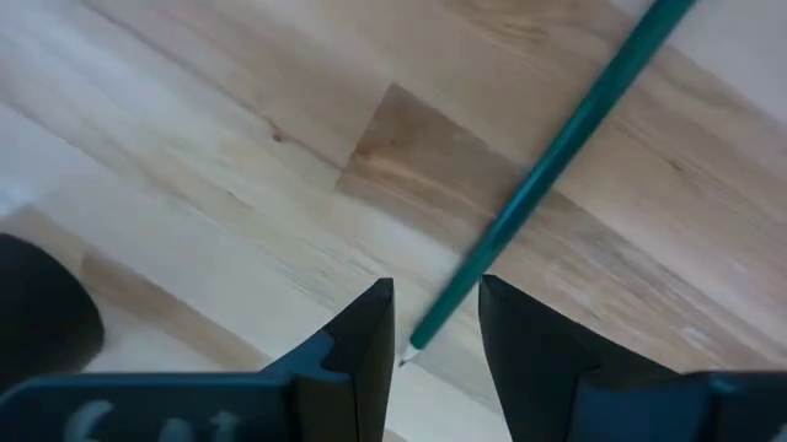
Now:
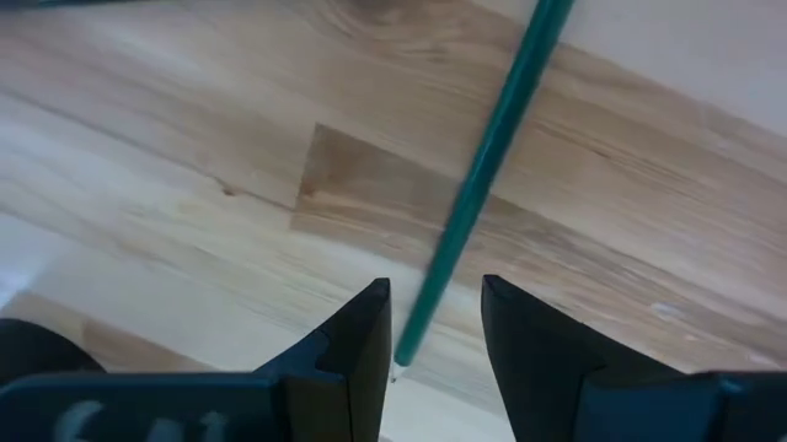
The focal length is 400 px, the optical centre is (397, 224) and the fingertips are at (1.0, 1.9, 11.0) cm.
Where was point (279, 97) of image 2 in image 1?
[358, 48]
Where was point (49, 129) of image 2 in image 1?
[100, 38]
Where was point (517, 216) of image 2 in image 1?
[574, 215]
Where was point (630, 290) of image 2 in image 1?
[666, 310]
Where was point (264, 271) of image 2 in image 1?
[296, 230]
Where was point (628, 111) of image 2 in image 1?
[717, 128]
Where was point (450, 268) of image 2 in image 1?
[491, 258]
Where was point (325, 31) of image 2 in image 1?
out of view
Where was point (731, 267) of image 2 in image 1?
[774, 303]
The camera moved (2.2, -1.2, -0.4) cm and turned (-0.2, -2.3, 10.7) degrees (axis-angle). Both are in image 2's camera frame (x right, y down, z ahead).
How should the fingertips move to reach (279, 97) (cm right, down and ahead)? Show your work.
Same point in image 1: (358, 48)
Lens distortion: small
With the camera's turn undone = (358, 48) rotated by (0.2, 2.3, -10.7) degrees = (342, 56)
Disparity in x = 342 - 279 = 63 px
Pixels from centre = 342 - 397 = -55 px
Depth = (focal length * move right - pixels from centre * move ahead) / disparity = (400 * 2.2 - (-55) * (-0.4)) / 63 = (880 - 22) / 63 = 858 / 63 = 13.6 cm
Right of the camera = (x - centre x) * depth / focal length = (279 - 397) * 13.6 / 400 = -4.0 cm
Down from the camera = (y - centre y) * depth / focal length = (97 - 224) * 13.6 / 400 = -4.3 cm
From the fingertips = (right, down, depth) - fingertips = (-4.0, -4.3, 13.6) - (1.0, 1.9, 11.0) = (-5.0, -6.2, 2.6) cm
Between the fingers? no
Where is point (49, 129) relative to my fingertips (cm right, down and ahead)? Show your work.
Same point in image 1: (100, 38)
Lens distortion: small
With the camera's turn undone = (100, 38) rotated by (0.2, 2.3, -10.7) degrees = (95, 97)
Disparity in x = 95 - 49 = 46 px
Pixels from centre = 95 - 397 = -302 px
Depth = (focal length * move right - pixels from centre * move ahead) / disparity = (400 * 2.2 - (-302) * (-0.4)) / 46 = (880 - 120.8) / 46 = 759.2 / 46 = 16.5 cm
Right of the camera ~ -14.6 cm
Down from the camera ~ -4.0 cm
From the fingertips = (right, down, depth) - fingertips = (-14.6, -4.0, 16.5) - (1.0, 1.9, 11.0) = (-15.6, -5.9, 5.5) cm
Between the fingers? no
